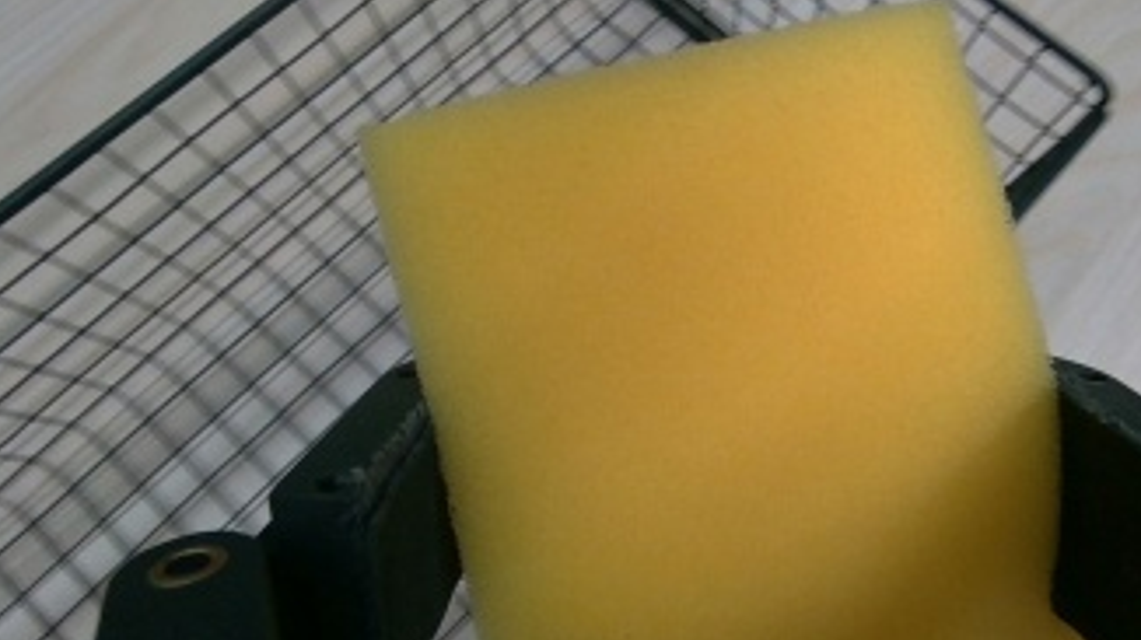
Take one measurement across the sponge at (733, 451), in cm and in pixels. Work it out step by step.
True span: about 6.7 cm
Edge pixels: (455, 517), (1051, 376)
Span in pixels = sqrt((1051 - 455)^2 + (517 - 376)^2) = 612 px
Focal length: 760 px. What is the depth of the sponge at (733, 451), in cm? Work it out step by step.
Depth = focal length * true span / span in pixels = 760 * 6.7 / 612 = 8.3 cm
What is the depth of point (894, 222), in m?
0.08
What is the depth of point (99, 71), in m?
0.24
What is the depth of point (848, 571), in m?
0.08
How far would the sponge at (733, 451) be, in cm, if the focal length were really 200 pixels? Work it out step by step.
Depth = focal length * true span / span in pixels = 200 * 6.7 / 612 = 2.2 cm
